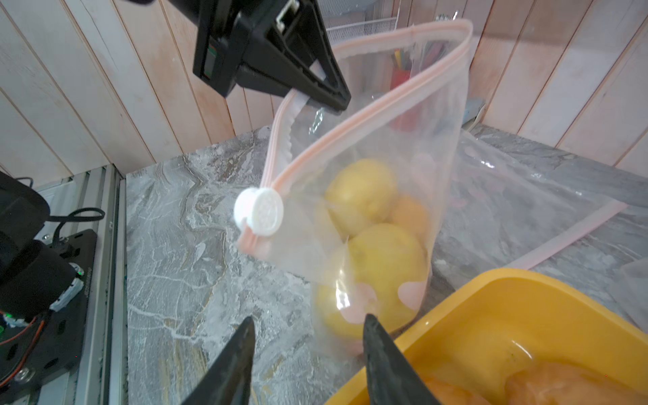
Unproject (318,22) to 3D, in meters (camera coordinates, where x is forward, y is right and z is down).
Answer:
(0.140, 0.005, -0.103)

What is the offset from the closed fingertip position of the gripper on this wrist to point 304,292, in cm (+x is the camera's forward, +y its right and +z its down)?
(16.4, -0.8, 4.8)

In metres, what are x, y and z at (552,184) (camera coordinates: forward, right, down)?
(0.352, 0.378, -0.022)

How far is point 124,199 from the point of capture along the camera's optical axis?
407mm

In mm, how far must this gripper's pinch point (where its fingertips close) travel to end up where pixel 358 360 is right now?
146

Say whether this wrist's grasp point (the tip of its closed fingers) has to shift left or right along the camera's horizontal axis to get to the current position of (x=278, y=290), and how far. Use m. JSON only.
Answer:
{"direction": "left", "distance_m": 0.038}

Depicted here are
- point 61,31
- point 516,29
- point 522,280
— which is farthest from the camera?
point 516,29

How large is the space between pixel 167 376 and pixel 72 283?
0.169m

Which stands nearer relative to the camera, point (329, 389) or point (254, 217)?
point (254, 217)

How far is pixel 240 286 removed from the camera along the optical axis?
270mm

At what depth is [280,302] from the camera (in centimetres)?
25.2

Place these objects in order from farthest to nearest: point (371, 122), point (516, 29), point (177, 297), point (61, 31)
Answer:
point (516, 29) → point (61, 31) → point (177, 297) → point (371, 122)

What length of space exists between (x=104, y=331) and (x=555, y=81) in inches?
29.97

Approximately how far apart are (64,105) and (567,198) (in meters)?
0.863

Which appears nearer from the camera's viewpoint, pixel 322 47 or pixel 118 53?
pixel 322 47

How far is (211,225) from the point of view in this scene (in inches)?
13.68

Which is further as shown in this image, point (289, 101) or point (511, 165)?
point (511, 165)

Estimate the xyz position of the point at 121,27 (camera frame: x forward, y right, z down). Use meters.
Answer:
(0.417, -0.349, -0.297)

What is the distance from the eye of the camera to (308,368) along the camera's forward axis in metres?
0.206

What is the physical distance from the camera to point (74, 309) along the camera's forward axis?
253 millimetres

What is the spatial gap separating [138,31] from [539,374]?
696 millimetres

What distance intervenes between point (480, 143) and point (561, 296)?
0.355 meters

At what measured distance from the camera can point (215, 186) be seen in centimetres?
41.7

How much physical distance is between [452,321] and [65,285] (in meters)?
0.400

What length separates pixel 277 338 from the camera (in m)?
0.226

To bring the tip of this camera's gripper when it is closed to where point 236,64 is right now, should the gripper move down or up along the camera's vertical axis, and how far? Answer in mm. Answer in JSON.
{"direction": "up", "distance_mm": 127}

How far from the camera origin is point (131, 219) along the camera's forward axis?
0.370m
